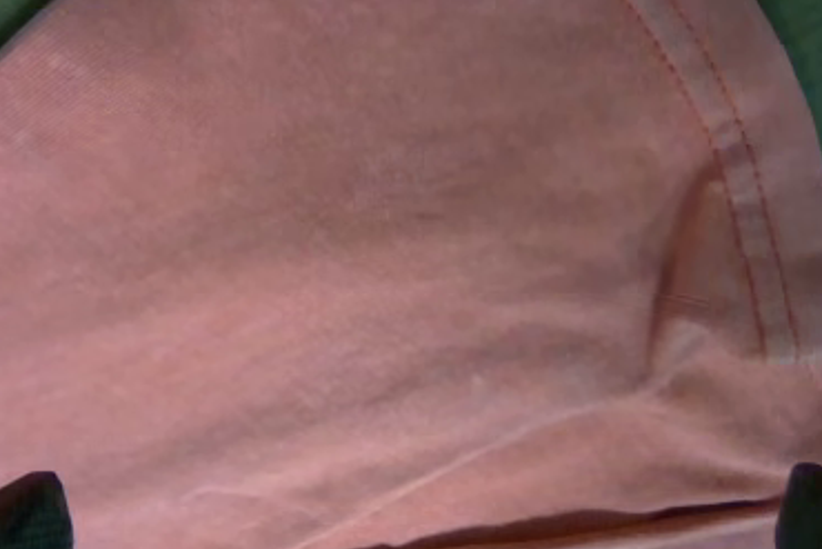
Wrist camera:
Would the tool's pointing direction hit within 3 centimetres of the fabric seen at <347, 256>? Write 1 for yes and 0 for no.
1
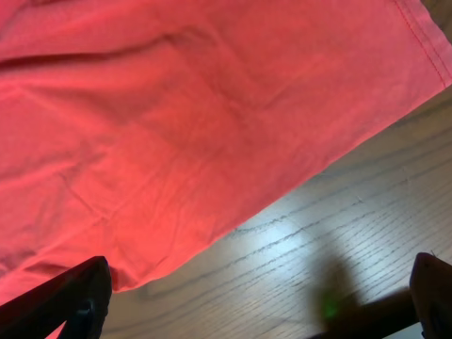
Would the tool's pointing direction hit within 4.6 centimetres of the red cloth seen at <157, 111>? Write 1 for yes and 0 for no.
0
